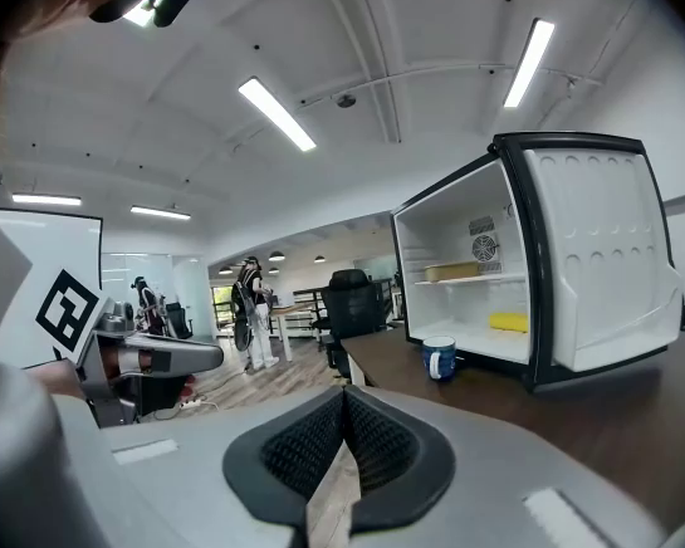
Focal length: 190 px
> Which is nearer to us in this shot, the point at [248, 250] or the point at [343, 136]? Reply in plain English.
The point at [343, 136] is nearer.
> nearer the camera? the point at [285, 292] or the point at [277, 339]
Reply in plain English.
The point at [285, 292] is the nearer one.
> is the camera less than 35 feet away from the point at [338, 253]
Yes
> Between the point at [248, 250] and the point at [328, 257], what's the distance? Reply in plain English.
They're about 6.2 feet apart.
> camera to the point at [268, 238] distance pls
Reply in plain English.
That's 12.5 feet.
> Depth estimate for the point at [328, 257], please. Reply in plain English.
The camera is 15.1 feet from the point at [328, 257].
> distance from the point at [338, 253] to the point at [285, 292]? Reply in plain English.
Straight line: 6.1 feet.
